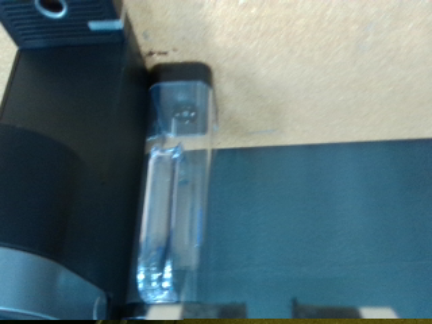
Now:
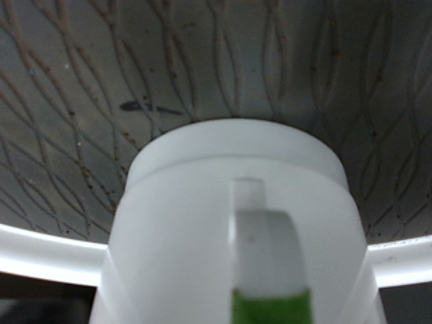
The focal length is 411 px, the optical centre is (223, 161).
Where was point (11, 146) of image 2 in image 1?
out of view
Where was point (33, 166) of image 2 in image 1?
out of view
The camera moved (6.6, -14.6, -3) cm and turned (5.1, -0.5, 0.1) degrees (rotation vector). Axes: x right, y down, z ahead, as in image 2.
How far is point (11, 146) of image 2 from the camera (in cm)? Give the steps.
Same point in image 1: out of view, so can't triangulate
Depth ≈ 10.8 cm
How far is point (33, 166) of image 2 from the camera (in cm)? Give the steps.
Same point in image 1: out of view, so can't triangulate
Depth ≈ 11.5 cm
